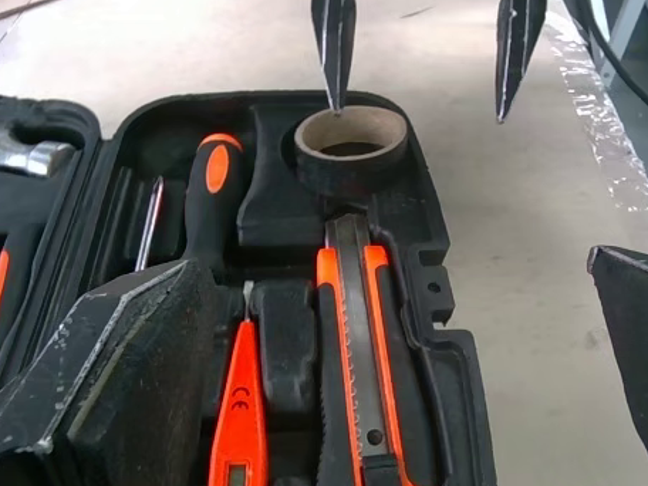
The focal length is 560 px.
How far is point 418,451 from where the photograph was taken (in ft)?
0.56

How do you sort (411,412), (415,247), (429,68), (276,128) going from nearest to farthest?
(411,412) < (415,247) < (276,128) < (429,68)

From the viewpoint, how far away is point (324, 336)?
0.645ft

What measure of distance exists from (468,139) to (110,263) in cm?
17.6

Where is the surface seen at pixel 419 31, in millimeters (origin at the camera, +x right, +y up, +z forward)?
(60, 131, 346)

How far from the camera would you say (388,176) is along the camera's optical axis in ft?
0.78

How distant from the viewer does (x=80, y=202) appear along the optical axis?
227 mm

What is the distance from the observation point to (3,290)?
0.20 metres

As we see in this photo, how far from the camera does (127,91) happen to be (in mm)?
317

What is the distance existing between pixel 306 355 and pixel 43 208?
0.13 meters

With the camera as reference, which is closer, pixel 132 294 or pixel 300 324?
pixel 132 294

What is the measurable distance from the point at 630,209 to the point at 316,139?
147 millimetres

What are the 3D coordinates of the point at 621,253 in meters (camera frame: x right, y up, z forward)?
(0.050, -0.002, 0.092)

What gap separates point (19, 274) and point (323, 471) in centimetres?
13.1

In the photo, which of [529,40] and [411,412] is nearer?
[411,412]

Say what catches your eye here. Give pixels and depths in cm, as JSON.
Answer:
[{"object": "orange-and-black utility knife", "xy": [360, 388], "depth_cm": 18.4}]

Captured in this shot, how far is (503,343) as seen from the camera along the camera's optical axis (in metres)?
0.21

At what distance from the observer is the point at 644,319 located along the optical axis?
82mm
